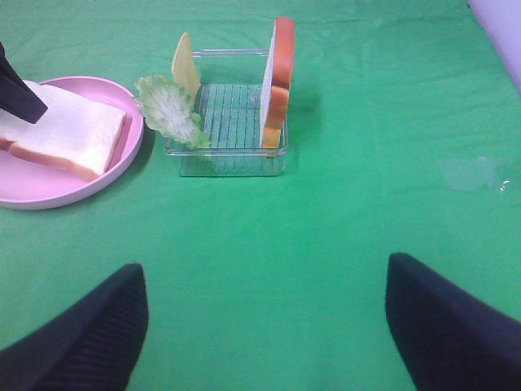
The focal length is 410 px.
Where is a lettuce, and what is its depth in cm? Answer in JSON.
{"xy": [165, 102], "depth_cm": 44.8}
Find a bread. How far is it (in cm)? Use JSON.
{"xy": [73, 138], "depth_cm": 46.8}
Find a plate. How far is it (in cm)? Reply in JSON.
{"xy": [29, 185], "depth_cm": 45.5}
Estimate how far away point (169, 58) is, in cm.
61.5
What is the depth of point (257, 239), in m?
0.405
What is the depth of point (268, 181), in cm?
45.4
